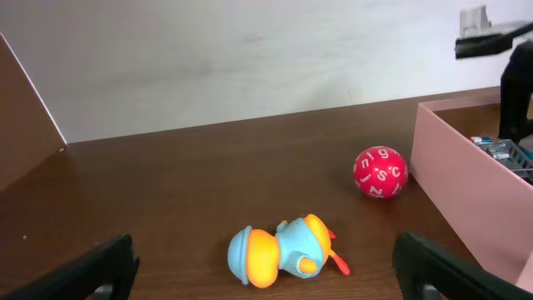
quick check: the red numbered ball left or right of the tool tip Right
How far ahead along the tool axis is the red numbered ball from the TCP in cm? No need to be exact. Roughly 21 centimetres
